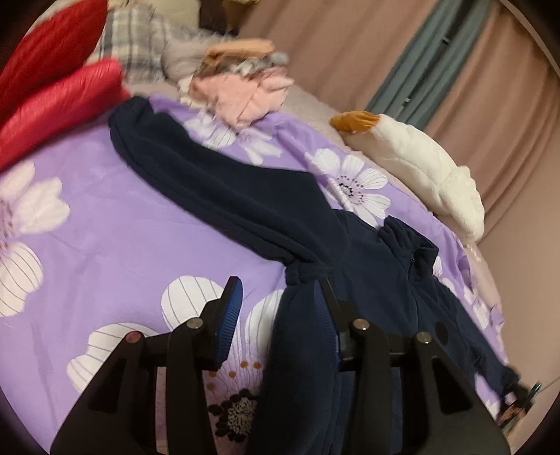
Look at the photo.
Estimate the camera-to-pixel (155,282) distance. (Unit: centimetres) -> 14.9 cm
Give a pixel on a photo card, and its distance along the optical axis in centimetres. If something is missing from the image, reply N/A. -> N/A
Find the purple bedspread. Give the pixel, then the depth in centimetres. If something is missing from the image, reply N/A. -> (105,217), 15.9 cm
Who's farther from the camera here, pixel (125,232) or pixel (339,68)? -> pixel (339,68)
